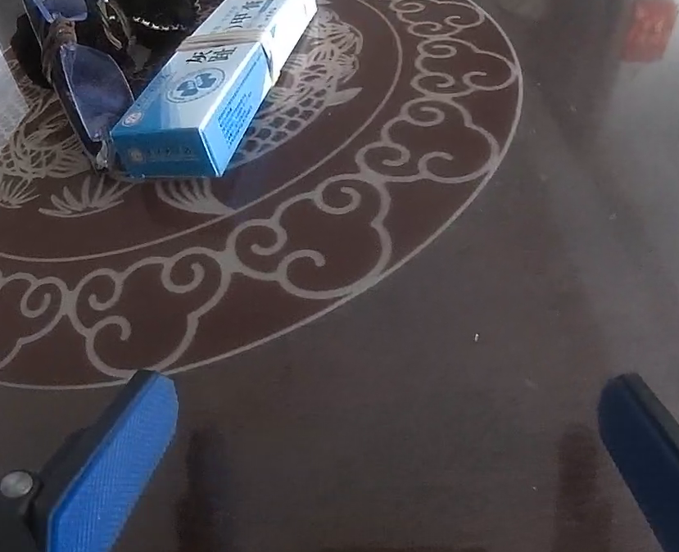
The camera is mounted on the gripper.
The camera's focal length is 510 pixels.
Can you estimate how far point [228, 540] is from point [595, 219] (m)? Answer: 0.150 metres
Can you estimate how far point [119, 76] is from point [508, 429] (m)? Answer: 0.203 metres
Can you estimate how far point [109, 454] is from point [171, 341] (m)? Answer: 0.062 metres
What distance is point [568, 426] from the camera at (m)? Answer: 0.119 metres
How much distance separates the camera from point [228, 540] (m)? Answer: 0.112 metres
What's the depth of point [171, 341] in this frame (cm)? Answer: 14.6 centimetres
